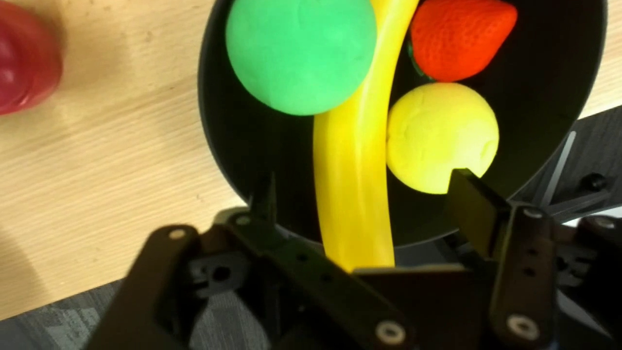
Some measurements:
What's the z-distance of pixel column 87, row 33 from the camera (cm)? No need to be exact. about 18 cm
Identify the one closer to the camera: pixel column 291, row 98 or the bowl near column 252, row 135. pixel column 291, row 98
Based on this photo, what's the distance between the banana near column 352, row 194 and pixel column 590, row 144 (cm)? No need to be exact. about 152 cm
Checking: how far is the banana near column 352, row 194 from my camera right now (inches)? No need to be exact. about 7 in
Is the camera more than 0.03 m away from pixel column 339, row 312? yes
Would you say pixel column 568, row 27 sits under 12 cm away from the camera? no
